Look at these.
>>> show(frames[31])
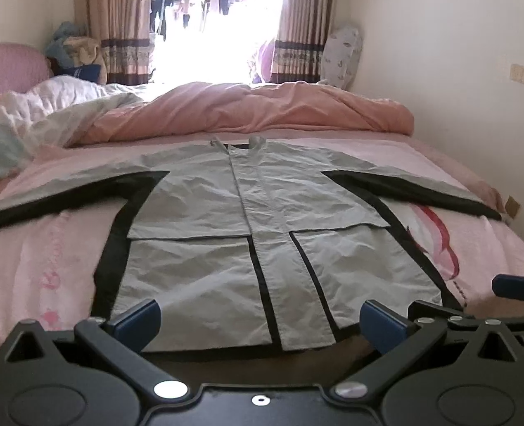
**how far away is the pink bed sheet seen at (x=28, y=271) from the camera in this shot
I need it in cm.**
44.8cm

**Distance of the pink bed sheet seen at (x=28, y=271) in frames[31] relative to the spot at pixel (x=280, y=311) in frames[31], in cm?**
46.1cm

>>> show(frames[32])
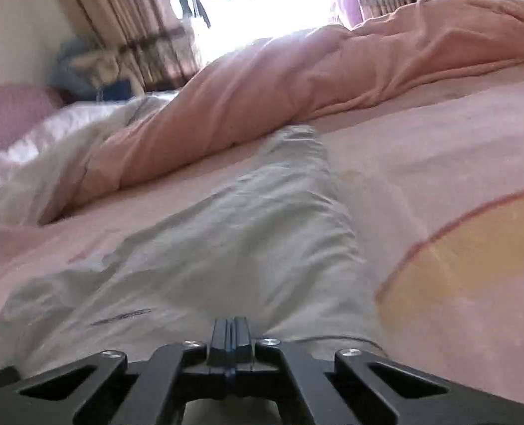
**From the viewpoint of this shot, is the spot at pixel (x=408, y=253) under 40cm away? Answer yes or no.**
Yes

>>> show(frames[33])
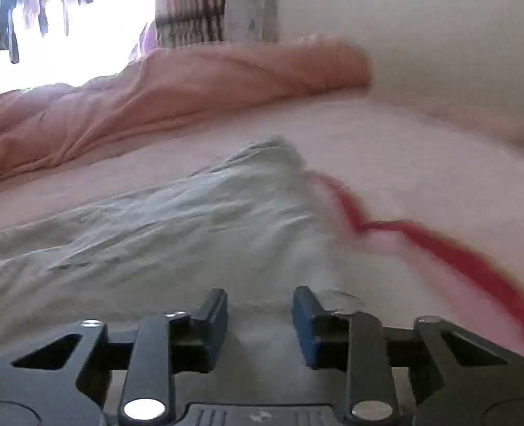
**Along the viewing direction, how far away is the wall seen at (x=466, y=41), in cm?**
121.2cm

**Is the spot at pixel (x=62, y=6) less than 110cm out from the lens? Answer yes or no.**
No

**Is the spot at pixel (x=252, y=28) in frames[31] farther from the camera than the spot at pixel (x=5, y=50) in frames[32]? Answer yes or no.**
Yes

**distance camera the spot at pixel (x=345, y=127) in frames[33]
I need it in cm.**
56.7cm

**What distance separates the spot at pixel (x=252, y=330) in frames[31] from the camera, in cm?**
40.5cm

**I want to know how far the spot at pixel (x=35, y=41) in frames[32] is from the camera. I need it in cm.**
209.8cm

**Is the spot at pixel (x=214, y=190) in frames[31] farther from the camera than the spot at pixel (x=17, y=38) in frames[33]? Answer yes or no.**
No

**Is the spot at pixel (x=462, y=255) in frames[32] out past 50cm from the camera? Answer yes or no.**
No

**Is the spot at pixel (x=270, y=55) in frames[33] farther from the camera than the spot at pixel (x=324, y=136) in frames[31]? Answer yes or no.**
No

